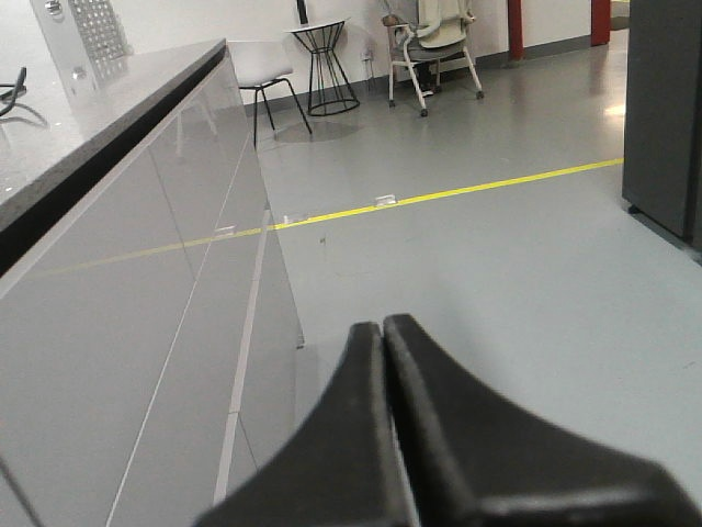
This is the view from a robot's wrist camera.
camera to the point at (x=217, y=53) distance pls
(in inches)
Somewhere near 45.1 in.
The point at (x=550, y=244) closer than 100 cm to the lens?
Nope
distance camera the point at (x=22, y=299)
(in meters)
I'd estimate 0.359 m.
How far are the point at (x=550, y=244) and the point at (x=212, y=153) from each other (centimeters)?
It's about 142.1 cm.
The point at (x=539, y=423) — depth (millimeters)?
Roughly 70 mm.
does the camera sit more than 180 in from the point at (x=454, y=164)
Nope
